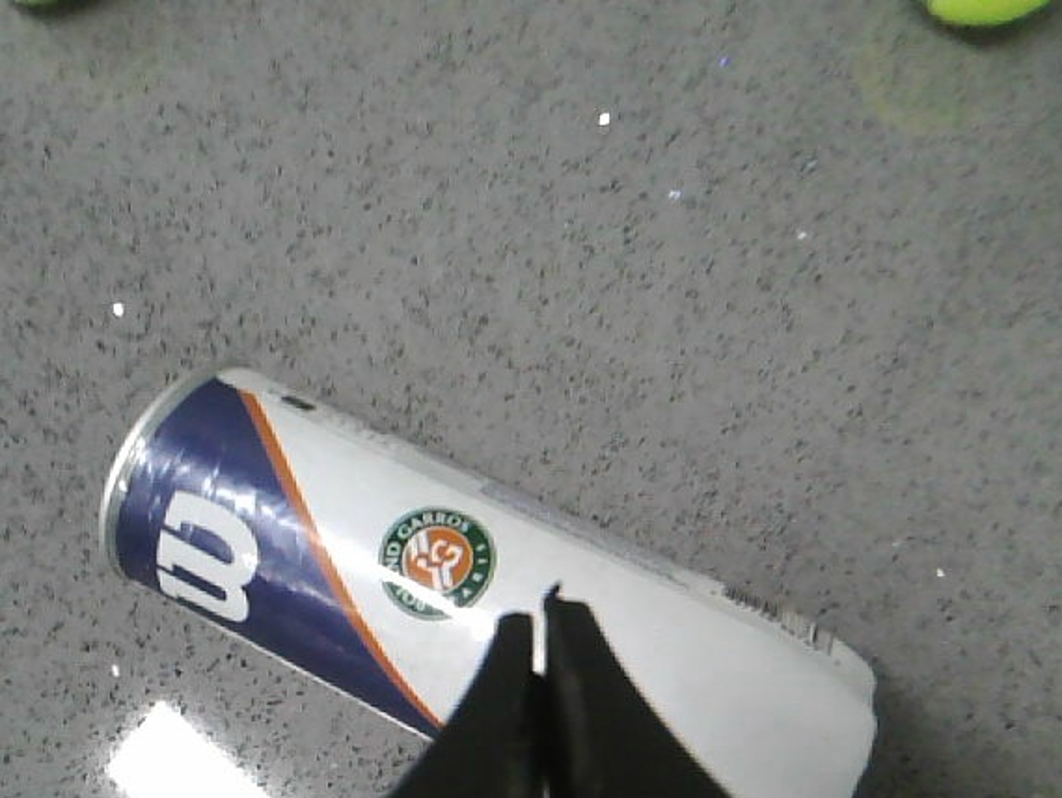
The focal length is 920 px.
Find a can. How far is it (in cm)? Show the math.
Pixel: (330, 541)
Edge pixels: (118, 454), (856, 784)
Size in pixels = √((856 − 118)² + (784 − 454)²) = 808 px
Actual size ≈ 20.6 cm
Distance = focal length × actual size / size in pixels = 920 × 20.6 / 808 = 23.5 cm
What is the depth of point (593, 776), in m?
0.076
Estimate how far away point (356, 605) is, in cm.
23.3
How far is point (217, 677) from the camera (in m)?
0.301
